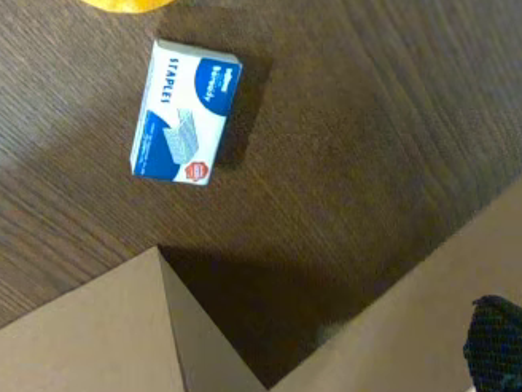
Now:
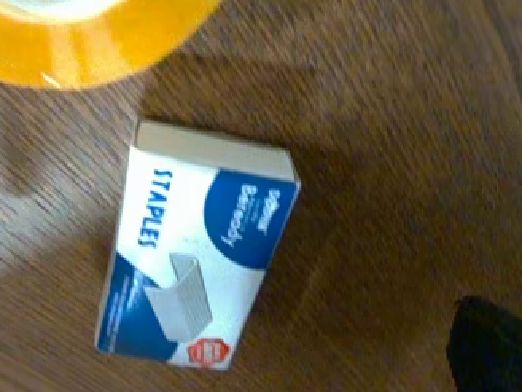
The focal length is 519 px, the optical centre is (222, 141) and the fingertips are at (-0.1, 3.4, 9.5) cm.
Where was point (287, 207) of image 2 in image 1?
[236, 78]
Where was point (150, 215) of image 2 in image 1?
[167, 84]
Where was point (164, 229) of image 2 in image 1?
[174, 92]
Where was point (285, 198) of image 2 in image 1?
[234, 72]
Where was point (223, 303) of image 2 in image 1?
[204, 138]
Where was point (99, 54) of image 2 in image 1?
out of view
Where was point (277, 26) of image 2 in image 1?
out of view
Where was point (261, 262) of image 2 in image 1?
[224, 111]
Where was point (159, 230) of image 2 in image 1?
[171, 92]
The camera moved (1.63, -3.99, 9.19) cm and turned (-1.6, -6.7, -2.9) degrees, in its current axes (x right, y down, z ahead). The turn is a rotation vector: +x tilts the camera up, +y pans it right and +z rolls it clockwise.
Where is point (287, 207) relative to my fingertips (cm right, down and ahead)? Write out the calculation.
In image 1: (236, 78)
Lens distortion: small
Without the rotation = (236, 78) rotated by (1.6, 6.7, 2.9) degrees = (301, 65)
Shift in y = 65 − 207 = -142 px
Pixels from centre = 65 − 141 = -76 px
Depth = (focal length × move down − pixels from centre × move ahead) / shift = (519 × (-3.99) − (-76) × 9.19) / (-142) = (-2070.81 − (-698.44)) / (-142) = -1372.37 / (-142) = 9.7 cm
Right of the camera = (x − centre x) × depth / focal length = (287 − 222) × 9.7 / 519 = 1.2 cm
Down from the camera = (y − centre y) × depth / focal length = (207 − 141) × 9.7 / 519 = 1.2 cm
Offset = (right, down, depth) − fingertips = (1.2, 1.2, 9.7) − (-0.1, 3.4, 9.5) = (1.3, -2.2, 0.2) cm
Between the fingers? no
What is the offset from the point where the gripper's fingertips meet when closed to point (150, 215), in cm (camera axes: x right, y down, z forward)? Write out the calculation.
In image 1: (167, 84)
Lens distortion: small
Without the rotation = (167, 84) rotated by (1.6, 6.7, 2.9) degrees = (231, 68)
Shift in y = 68 − 215 = -147 px
Pixels from centre = 68 − 141 = -73 px
Depth = (focal length × move down − pixels from centre × move ahead) / shift = (519 × (-3.99) − (-73) × 9.19) / (-147) = (-2070.81 − (-670.87)) / (-147) = -1399.94 / (-147) = 9.5 cm
Right of the camera = (x − centre x) × depth / focal length = (150 − 222) × 9.5 / 519 = -1.3 cm
Down from the camera = (y − centre y) × depth / focal length = (215 − 141) × 9.5 / 519 = 1.4 cm
Offset = (right, down, depth) − fingertips = (-1.3, 1.4, 9.5) − (-0.1, 3.4, 9.5) = (-1.2, -2.0, 0.0) cm
Between the fingers? maybe
